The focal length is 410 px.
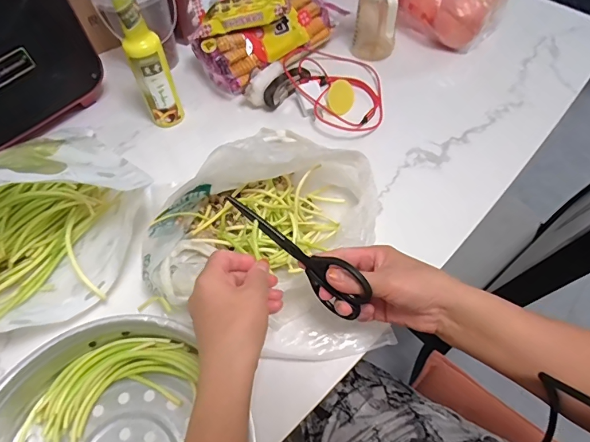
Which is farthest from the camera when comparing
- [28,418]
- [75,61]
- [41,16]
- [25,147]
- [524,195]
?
[524,195]

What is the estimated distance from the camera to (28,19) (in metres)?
0.55

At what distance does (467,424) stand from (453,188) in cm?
31.8

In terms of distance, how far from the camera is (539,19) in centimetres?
77.4

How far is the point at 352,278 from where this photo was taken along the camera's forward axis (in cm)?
35.9

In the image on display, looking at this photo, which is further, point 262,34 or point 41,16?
point 262,34

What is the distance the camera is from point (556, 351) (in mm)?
341

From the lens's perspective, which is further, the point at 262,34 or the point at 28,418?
the point at 262,34

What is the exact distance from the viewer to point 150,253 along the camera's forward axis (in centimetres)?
47.1

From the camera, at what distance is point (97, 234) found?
53.8cm

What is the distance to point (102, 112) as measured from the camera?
0.68 metres

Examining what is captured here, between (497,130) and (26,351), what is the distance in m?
0.70

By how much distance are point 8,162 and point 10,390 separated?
24.8 cm

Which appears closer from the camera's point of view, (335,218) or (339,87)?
(335,218)

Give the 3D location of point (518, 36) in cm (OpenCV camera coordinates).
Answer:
(41.1, -34.1, 75.5)

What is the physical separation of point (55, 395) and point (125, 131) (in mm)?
409

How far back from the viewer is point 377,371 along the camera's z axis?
625 mm

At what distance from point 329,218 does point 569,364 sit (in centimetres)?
29.3

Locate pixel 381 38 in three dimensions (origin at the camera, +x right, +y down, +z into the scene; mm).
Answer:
(158, -334, 749)

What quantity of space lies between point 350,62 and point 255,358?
595 mm

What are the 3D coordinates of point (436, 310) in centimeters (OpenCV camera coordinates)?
(12.1, 7.7, 35.0)

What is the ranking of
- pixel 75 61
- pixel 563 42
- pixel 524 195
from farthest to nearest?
pixel 524 195
pixel 563 42
pixel 75 61

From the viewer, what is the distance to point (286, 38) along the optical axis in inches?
27.34
